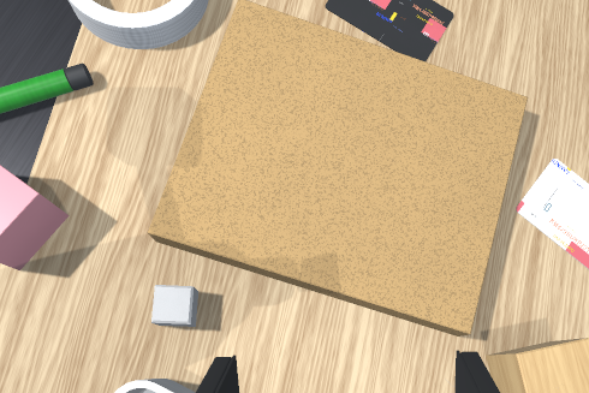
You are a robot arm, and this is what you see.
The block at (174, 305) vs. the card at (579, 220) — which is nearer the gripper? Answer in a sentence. Pretty sure it's the block.
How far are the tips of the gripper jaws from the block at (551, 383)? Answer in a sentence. It's 19.7 cm.
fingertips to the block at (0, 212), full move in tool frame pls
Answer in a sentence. It needs 19.4 cm left, 2.7 cm up and 14.2 cm forward.
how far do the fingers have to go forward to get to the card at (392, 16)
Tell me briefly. Approximately 28.9 cm.
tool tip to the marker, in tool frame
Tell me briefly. Approximately 21.1 cm left, 9.2 cm up and 20.8 cm forward.
